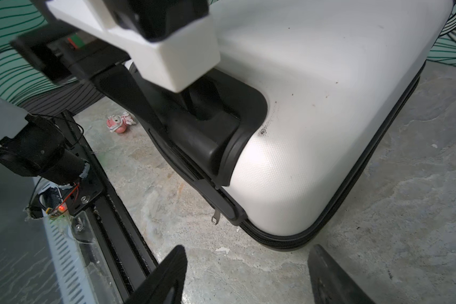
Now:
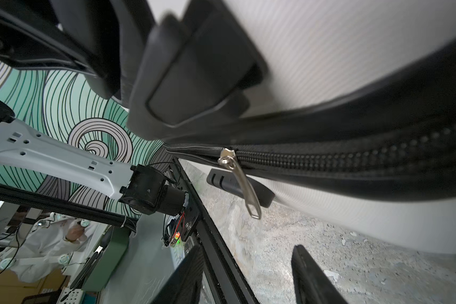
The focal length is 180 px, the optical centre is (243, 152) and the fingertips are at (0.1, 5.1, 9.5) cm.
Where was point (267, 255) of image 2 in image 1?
[178, 236]
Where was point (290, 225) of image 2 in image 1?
[204, 215]
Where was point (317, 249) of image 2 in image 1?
[219, 233]
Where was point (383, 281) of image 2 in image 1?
[252, 253]
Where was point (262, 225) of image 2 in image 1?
[179, 212]
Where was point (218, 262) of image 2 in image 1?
[122, 239]
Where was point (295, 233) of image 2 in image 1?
[206, 221]
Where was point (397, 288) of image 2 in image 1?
[258, 256]
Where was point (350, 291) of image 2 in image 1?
[234, 259]
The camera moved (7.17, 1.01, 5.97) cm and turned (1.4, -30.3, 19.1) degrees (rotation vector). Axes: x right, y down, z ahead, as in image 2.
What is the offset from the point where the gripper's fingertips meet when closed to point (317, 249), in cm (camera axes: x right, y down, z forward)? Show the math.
In image 1: (219, 233)
Lens distortion: small, but non-square pixels can throw off triangulation
Depth by eye: about 20.7 cm
Right of the camera: about 8.5 cm
Down from the camera: about 10.4 cm
From the fingertips = (right, down, depth) - fingertips = (8.5, 10.4, 20.7) - (0.1, 5.1, 9.5) = (8.4, 5.3, 11.2) cm
Is that point where the fingertips would close? no
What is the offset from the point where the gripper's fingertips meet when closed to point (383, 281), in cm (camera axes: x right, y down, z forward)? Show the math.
In image 1: (252, 253)
Lens distortion: small, but non-square pixels can throw off triangulation
Depth by eye: about 15.3 cm
Right of the camera: about 12.0 cm
Down from the camera: about 10.3 cm
From the fingertips = (right, down, depth) - fingertips = (12.0, 10.3, 15.3) - (0.1, 5.1, 9.5) = (11.9, 5.2, 5.8) cm
Is that point where the fingertips would close? no
